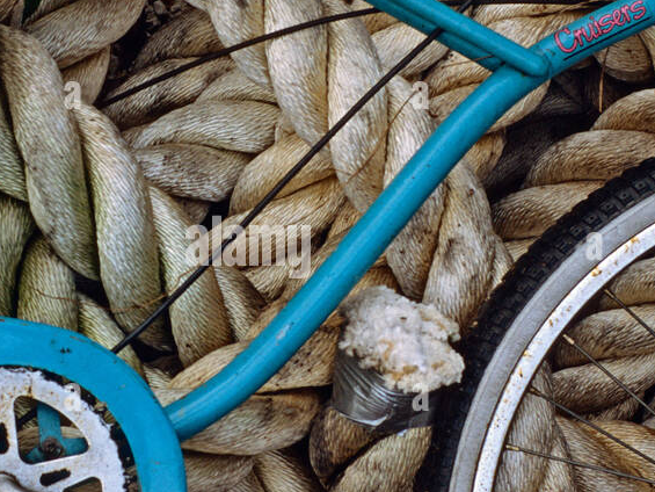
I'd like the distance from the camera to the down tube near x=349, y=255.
94.8 centimeters.

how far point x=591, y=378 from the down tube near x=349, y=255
30.7 centimeters.

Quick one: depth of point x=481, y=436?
96.5 centimeters.

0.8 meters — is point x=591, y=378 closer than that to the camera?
No.

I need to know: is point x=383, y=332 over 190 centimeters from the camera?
No.

